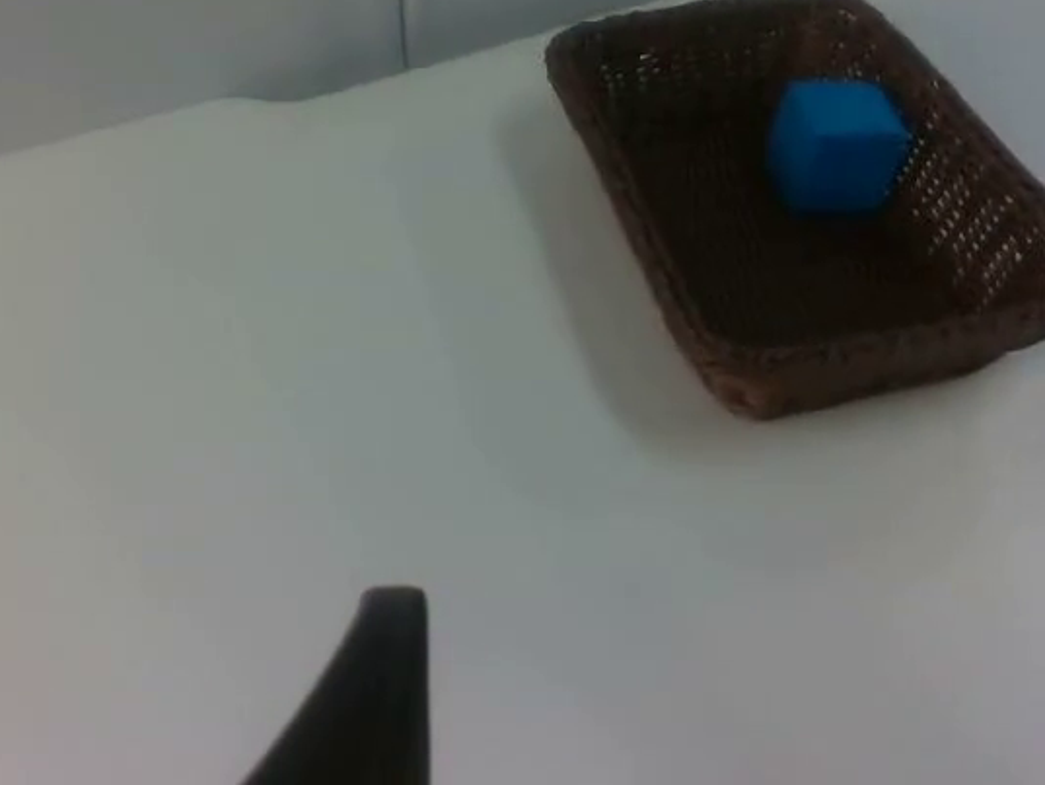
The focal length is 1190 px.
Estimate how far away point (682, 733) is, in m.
0.448
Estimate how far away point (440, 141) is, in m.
0.729
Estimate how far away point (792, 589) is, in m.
0.492
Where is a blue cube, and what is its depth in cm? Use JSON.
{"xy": [841, 143], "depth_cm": 60.5}
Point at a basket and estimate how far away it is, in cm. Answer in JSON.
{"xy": [641, 226], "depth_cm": 55.8}
